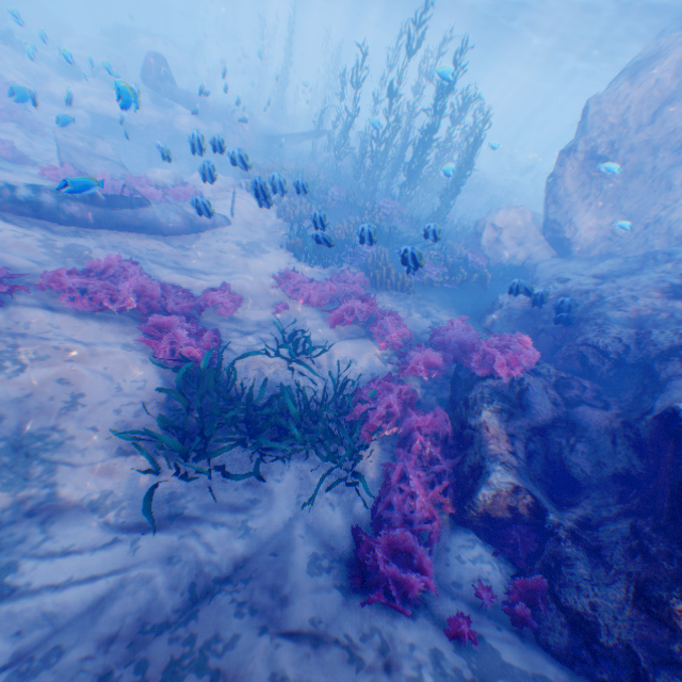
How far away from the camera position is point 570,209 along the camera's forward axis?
43.3ft

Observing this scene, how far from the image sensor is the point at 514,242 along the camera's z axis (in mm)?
14328

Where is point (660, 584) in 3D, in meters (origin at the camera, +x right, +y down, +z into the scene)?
(3.34, 2.55, 3.57)

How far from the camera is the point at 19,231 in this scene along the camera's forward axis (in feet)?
25.2

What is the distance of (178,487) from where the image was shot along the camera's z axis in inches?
203

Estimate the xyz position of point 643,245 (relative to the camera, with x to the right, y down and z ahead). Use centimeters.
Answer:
(1094, -345, 1235)

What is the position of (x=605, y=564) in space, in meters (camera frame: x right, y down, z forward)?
(3.25, 2.74, 4.18)

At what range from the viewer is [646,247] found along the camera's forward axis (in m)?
12.3

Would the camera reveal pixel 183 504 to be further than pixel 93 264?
No

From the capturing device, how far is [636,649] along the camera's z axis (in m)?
3.55

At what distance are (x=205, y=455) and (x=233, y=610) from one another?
225 cm

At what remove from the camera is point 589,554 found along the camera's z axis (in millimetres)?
4387

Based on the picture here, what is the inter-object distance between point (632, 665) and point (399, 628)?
238 cm

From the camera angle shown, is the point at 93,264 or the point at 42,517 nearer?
the point at 42,517

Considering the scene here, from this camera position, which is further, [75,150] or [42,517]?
[75,150]

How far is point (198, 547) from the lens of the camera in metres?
4.67

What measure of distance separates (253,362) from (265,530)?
11.6 ft

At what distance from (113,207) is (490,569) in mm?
12749

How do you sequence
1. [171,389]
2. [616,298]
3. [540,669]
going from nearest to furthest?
[540,669] < [171,389] < [616,298]

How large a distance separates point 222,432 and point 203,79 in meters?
41.0

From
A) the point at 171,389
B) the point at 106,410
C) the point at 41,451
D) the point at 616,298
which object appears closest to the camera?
the point at 41,451

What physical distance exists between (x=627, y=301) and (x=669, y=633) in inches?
300

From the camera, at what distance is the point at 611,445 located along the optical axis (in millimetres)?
5543
